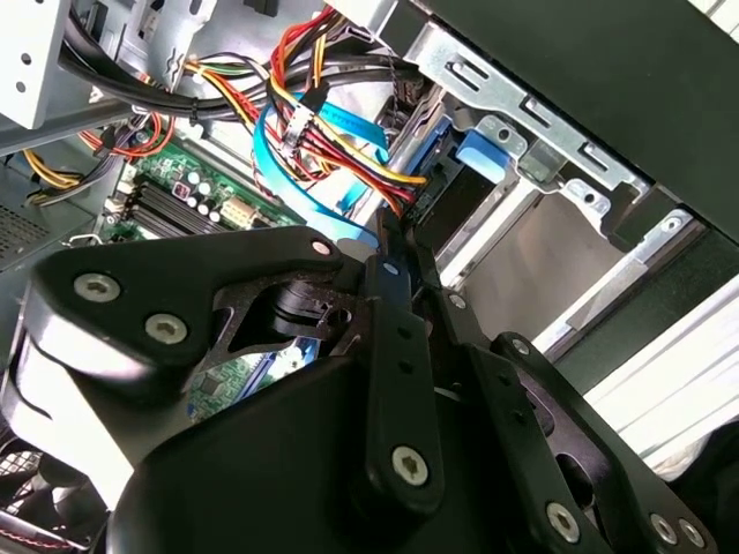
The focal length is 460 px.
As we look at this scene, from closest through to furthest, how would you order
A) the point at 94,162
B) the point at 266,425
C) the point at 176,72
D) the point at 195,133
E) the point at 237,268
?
1. the point at 266,425
2. the point at 237,268
3. the point at 176,72
4. the point at 195,133
5. the point at 94,162

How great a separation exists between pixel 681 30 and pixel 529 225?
0.606ft

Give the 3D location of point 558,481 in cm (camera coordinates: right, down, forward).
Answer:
(3.1, 3.4, 7.5)

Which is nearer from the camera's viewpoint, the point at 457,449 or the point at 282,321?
the point at 457,449

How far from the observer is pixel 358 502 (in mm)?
63

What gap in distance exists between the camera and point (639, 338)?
0.156 meters

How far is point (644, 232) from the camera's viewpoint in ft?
0.473

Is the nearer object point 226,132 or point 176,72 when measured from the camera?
point 176,72

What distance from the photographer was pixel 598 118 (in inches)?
4.95

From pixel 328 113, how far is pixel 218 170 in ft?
0.527

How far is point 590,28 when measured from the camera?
116 mm

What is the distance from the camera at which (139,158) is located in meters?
0.319

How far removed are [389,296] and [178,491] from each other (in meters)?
0.064

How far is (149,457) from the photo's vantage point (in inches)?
2.34

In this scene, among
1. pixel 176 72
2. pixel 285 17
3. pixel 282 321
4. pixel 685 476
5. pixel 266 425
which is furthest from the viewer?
pixel 685 476

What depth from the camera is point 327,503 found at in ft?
0.207

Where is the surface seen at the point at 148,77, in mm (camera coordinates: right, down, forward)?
(-121, -109, 250)

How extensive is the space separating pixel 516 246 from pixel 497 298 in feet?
0.127

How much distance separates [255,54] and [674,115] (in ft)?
0.813

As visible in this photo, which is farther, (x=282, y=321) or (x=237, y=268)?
(x=282, y=321)

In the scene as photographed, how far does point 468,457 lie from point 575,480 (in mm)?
34

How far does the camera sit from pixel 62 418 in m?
0.072

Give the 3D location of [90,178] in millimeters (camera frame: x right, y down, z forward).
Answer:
(-195, -68, 318)
